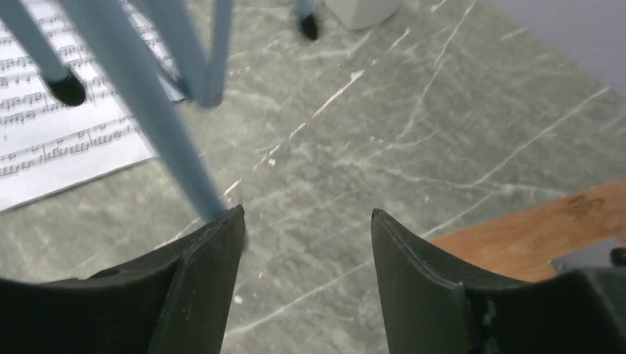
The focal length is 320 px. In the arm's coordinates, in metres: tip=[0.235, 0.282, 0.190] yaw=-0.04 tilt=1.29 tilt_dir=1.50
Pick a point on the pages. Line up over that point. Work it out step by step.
Pages: at (59, 139)
Going straight down, the gripper lands at: (291, 268)
Offset right in the image ≈ -0.241 m
Offset up in the image ≈ 0.119 m
Image right, in the arm's axes = (cos(yaw), sin(yaw)) = (cos(-0.04), sin(-0.04)) = (0.999, -0.040)
Image up, in the arm's axes = (-sin(yaw), cos(yaw)) = (0.040, 0.999)
Move = offset right × image right + offset up × image up = -0.241 × (0.999, -0.040) + 0.119 × (0.040, 0.999) = (-0.236, 0.129) m
New position = tip + move = (0.235, 0.282) + (-0.236, 0.129) = (-0.001, 0.411) m
Distance to move = √((-0.236)² + 0.129²) = 0.269 m
Lined up to begin with (within 0.02 m)? 0.269 ≥ 0.02, so no
